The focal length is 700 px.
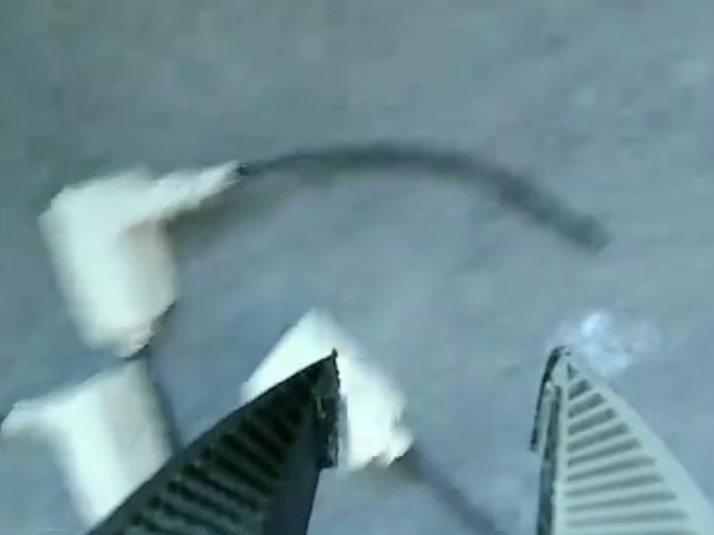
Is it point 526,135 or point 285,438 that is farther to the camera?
point 526,135

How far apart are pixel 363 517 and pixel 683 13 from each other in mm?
203

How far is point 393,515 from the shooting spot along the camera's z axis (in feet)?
0.867

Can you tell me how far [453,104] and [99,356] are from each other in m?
0.164

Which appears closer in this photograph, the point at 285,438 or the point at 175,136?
the point at 285,438

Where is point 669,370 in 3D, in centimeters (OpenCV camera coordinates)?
(10.3, 3.4, 22.9)

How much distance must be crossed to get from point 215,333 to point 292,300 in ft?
0.110

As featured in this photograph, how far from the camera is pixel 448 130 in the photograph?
0.731 feet

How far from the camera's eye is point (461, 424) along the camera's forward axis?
0.249 meters

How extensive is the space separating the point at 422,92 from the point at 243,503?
15.8 centimetres

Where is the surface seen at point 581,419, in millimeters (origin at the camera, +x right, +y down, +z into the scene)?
(35, 23, 106)

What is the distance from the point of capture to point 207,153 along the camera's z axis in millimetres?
242

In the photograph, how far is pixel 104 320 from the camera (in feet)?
0.788

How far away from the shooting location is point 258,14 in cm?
22.6

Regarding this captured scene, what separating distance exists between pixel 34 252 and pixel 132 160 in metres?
0.056

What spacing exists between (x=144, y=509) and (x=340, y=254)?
0.158 meters

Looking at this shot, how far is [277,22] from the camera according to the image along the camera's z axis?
226 mm

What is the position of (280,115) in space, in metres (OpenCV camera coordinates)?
(-0.025, -0.050, 0.233)

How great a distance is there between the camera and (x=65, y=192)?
0.257 metres

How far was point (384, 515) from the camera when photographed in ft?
0.870

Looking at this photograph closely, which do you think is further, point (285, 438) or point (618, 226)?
point (618, 226)
